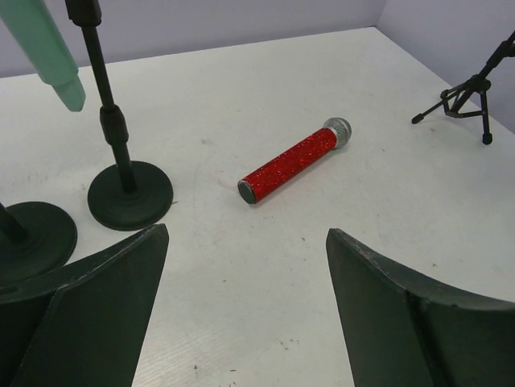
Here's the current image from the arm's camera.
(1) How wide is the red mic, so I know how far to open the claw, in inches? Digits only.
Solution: 1.5
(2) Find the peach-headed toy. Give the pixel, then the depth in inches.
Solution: Not in the image.
